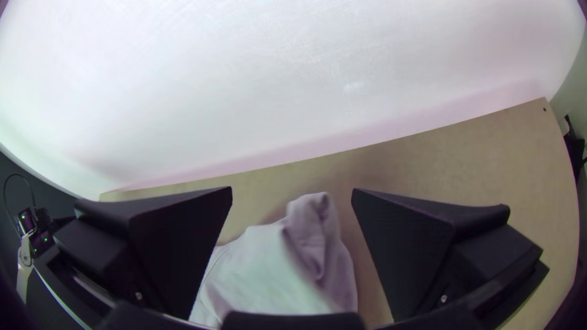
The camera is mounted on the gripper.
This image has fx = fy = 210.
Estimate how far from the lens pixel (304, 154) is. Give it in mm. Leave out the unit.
251
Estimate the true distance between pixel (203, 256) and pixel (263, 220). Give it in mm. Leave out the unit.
166
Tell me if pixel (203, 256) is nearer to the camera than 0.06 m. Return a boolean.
False
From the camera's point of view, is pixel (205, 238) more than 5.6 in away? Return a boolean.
False
